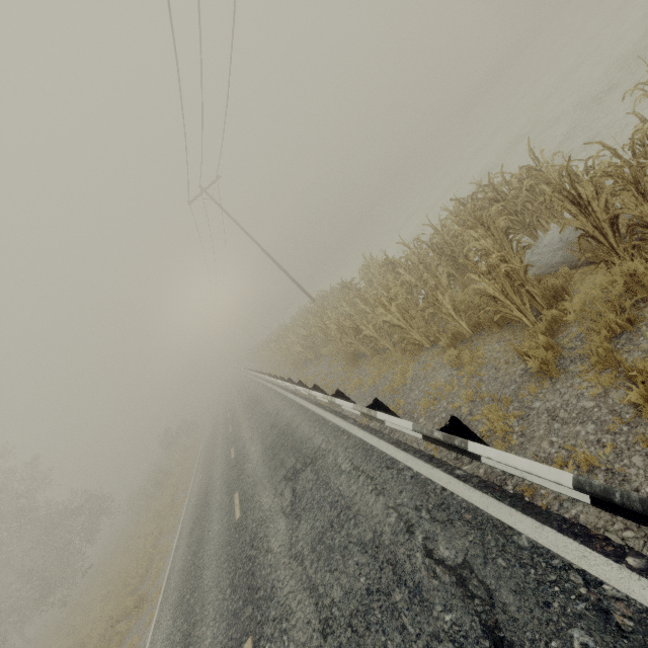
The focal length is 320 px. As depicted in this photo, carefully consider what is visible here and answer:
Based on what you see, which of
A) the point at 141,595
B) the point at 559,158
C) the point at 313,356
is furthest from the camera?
the point at 313,356

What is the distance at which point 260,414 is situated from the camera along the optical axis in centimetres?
1642

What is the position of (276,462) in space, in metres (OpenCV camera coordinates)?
(-1.40, 4.11, 9.62)

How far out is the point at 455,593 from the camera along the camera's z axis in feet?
10.3

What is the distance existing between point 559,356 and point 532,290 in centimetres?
104

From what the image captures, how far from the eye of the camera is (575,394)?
382 centimetres

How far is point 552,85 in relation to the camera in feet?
60.4

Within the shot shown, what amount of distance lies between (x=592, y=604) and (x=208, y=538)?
10.3 m

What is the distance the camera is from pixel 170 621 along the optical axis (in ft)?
26.3

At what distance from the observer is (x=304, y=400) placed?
40.2 feet

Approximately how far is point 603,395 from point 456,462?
6.35ft

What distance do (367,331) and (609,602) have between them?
23.0 feet

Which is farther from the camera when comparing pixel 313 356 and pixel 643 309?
pixel 313 356

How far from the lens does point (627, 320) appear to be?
12.7ft

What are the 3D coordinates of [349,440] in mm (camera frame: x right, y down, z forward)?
(566, 2562, 7098)

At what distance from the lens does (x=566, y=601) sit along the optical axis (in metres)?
2.50

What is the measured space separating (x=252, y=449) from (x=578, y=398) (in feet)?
37.9

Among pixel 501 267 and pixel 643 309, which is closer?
pixel 643 309

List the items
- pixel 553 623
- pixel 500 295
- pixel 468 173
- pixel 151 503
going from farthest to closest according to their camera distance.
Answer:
1. pixel 151 503
2. pixel 468 173
3. pixel 500 295
4. pixel 553 623

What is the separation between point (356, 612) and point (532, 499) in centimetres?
244

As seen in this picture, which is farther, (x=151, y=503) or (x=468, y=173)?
(x=151, y=503)
